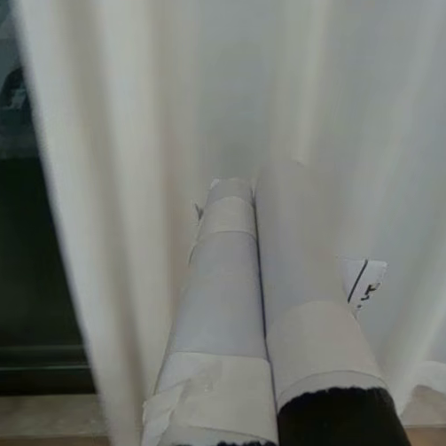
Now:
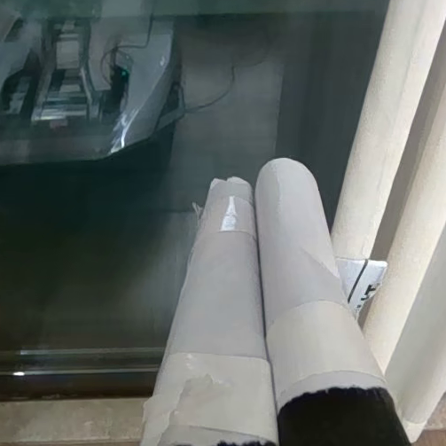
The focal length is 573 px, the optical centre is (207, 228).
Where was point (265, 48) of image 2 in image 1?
hidden
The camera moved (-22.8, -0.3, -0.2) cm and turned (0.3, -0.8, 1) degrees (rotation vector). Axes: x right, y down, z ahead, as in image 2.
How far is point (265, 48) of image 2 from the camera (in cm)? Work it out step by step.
Match in image 1: hidden, so can't triangulate
Depth ≈ 59.2 cm
